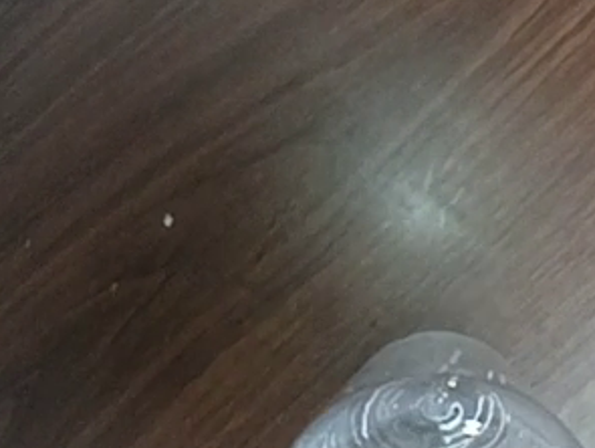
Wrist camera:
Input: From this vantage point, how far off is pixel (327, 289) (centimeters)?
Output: It's roughly 29 centimeters from the lens.
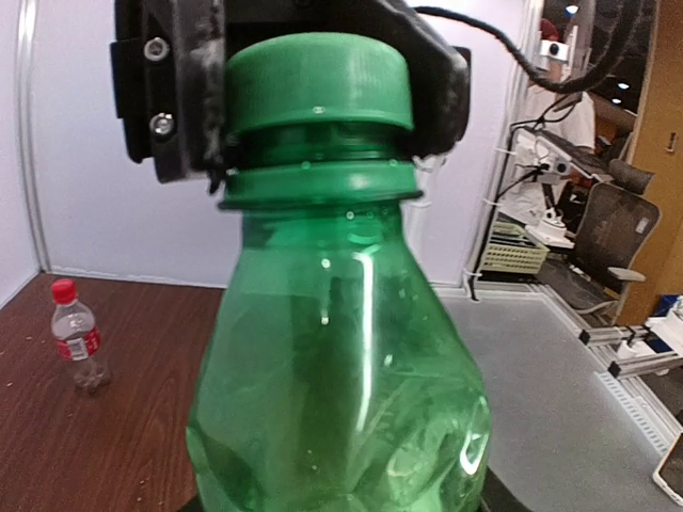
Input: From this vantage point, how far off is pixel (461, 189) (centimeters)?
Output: It's roughly 71 centimeters from the lens.
